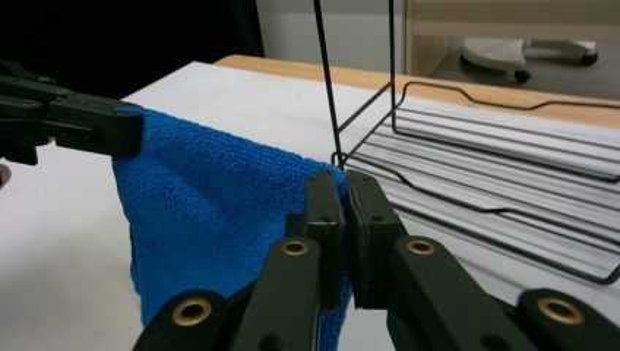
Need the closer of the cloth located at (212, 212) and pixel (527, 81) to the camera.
That would be the cloth located at (212, 212).
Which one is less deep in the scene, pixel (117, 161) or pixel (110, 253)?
Pixel (117, 161) is nearer the lens.
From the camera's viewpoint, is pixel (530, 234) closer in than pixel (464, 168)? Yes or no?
yes
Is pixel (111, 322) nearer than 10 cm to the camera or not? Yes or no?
no
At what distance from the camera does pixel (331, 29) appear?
Close to 162.2 cm.
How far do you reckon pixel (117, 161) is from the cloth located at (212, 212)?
6.5 cm or so.
